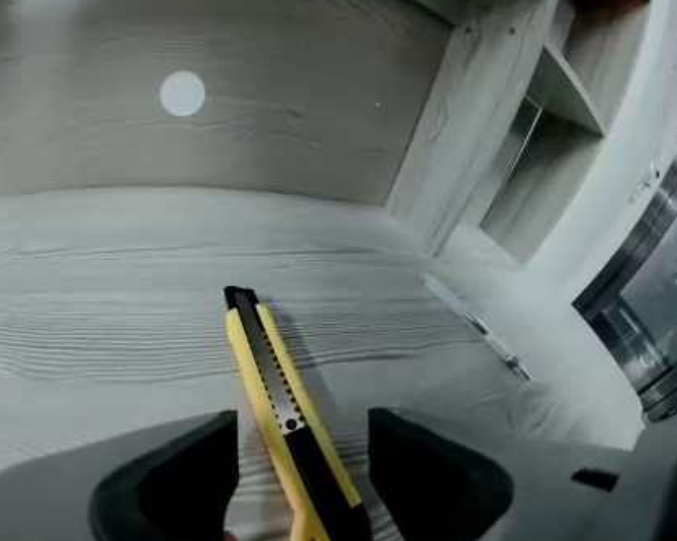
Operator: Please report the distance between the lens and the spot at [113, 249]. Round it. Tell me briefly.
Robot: Around 16 centimetres.
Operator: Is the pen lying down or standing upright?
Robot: The pen is lying down on the surface.
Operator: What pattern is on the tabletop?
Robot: Wavy wood grain
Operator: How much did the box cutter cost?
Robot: I can't tell its price from the photo.
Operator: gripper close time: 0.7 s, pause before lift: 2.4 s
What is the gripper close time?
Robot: 0.7 s
